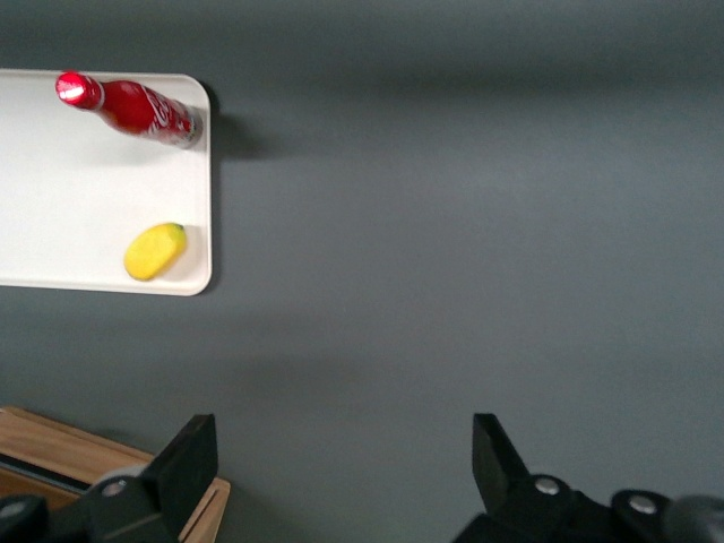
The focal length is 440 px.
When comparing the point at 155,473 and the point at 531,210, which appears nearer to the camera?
the point at 155,473

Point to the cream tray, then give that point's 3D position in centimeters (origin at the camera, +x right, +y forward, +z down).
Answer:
(68, 204), at (-38.3, 55.4, -8.7)

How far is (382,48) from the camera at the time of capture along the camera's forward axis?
50.7 cm

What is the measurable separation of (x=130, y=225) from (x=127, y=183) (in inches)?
2.07

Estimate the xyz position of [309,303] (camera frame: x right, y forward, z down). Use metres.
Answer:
(-0.074, 0.558, 0.040)

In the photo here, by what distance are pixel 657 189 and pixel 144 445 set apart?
0.746 m

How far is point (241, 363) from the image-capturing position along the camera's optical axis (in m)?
0.575

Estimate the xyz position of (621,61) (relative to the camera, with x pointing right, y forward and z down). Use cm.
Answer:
(29.3, 49.7, -24.3)

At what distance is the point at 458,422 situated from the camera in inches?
22.56

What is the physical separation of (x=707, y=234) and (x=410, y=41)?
1.396 ft

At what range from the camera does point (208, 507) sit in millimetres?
545

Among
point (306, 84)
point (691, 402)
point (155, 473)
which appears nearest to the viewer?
point (155, 473)

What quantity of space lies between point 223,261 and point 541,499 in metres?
0.518

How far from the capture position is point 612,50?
1.626 feet

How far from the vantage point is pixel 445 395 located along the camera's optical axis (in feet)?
1.864

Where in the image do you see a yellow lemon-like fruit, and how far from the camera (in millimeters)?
(154, 250), 511 millimeters

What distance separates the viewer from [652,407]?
557 mm

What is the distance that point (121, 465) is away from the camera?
1.848 ft

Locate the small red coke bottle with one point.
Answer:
[137, 108]

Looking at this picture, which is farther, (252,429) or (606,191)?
(252,429)
